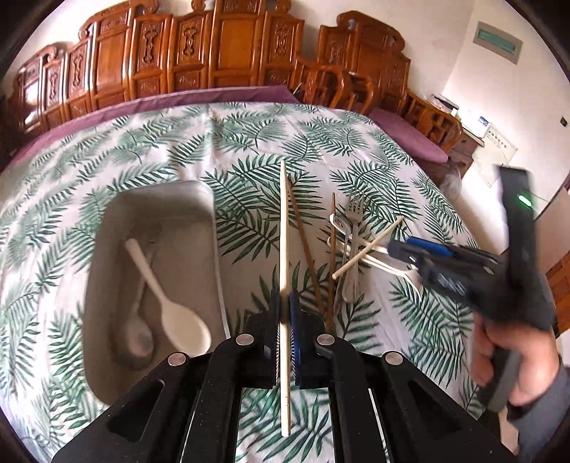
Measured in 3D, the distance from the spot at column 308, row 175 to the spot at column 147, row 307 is 11in.
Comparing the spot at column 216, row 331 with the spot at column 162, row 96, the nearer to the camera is the spot at column 216, row 331.
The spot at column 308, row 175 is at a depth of 13in.
